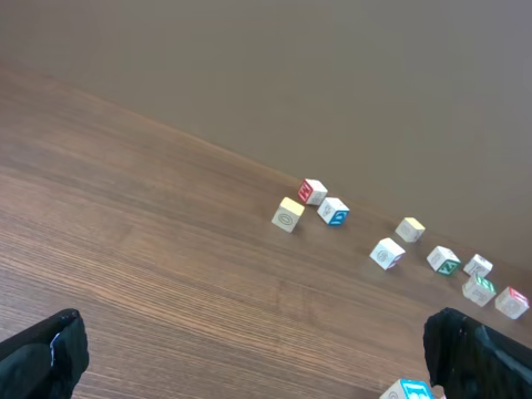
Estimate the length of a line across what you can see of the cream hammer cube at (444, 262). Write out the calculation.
Real span ≈ 4.3 cm
Edges: (433, 250), (453, 271)
Span in the image = √((453 − 433)² + (271 − 250)²) = 29 px
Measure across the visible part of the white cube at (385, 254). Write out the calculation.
Real span ≈ 3.7 cm
Edges: (377, 263), (396, 244)
Span in the image = √((396 − 377)² + (263 − 244)²) = 27 px
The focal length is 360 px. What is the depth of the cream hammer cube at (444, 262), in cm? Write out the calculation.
Depth = focal length × real span ÷ span in the image = 360 × 4.3 ÷ 29 = 53.4 cm
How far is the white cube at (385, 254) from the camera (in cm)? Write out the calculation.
Depth = focal length × real span ÷ span in the image = 360 × 3.7 ÷ 27 = 49.3 cm
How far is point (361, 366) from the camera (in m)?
0.333
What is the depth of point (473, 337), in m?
0.079
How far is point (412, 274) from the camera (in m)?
0.517
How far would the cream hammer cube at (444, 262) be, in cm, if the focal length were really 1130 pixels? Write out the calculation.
Depth = focal length × real span ÷ span in the image = 1130 × 4.3 ÷ 29 = 167.6 cm
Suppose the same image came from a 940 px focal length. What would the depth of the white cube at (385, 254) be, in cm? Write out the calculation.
Depth = focal length × real span ÷ span in the image = 940 × 3.7 ÷ 27 = 128.8 cm
